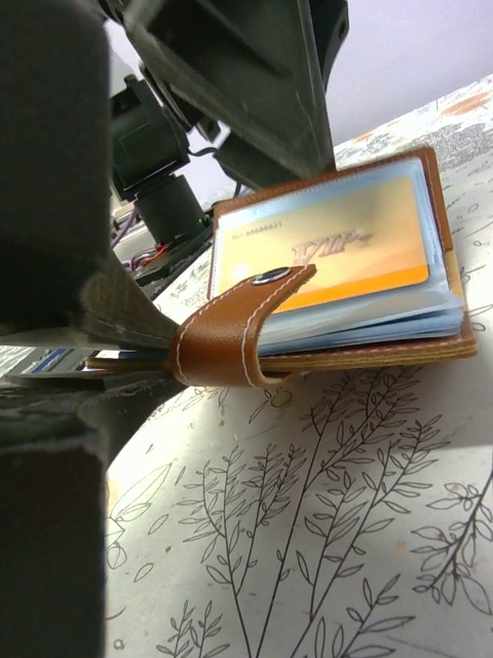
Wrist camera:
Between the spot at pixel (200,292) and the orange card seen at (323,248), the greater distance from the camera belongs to the spot at pixel (200,292).
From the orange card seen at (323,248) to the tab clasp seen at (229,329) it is 3 inches.
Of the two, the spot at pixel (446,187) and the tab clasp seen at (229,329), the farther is the spot at pixel (446,187).
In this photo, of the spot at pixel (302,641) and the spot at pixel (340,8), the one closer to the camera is the spot at pixel (302,641).
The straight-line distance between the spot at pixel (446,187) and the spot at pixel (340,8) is 4 inches.
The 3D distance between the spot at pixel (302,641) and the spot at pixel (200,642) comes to 1 inch.
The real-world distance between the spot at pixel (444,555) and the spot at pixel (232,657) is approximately 2 inches.
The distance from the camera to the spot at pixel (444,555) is 3 inches.
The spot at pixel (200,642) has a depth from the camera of 3 inches.
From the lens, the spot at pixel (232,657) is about 3 inches away.
